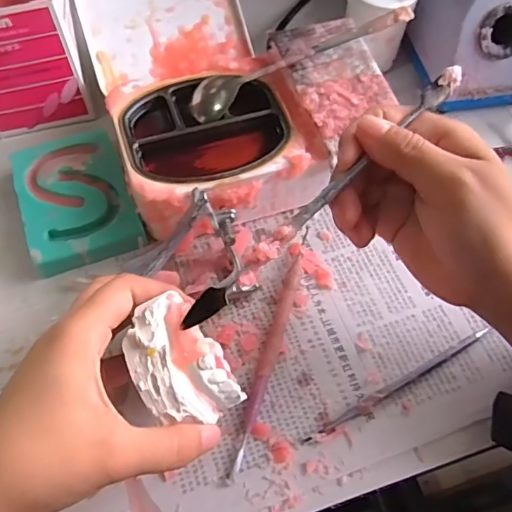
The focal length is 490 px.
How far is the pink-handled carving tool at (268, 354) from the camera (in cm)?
31.7
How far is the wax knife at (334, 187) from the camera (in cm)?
24.6
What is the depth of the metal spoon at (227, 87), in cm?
36.3
